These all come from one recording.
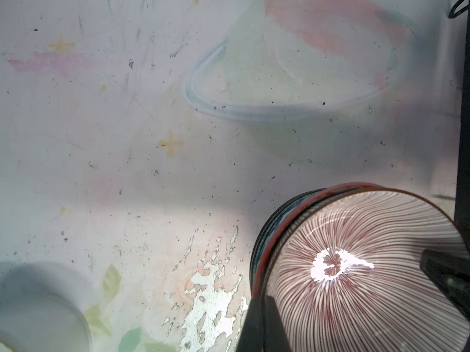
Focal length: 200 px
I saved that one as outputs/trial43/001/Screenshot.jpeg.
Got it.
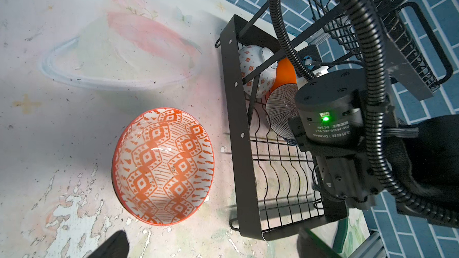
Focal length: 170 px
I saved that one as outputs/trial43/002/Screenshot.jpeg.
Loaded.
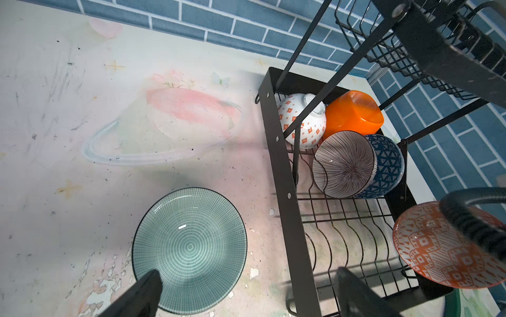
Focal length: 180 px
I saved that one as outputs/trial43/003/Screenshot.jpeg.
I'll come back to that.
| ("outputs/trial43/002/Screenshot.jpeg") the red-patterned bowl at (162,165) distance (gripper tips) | 0.15 meters. |
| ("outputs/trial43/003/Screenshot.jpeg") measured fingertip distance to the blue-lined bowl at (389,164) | 0.33 meters. |
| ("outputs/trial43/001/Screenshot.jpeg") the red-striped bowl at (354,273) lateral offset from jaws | 0.07 meters to the right. |
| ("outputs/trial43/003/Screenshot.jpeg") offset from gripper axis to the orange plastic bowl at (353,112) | 0.21 meters to the right, 0.03 meters up. |
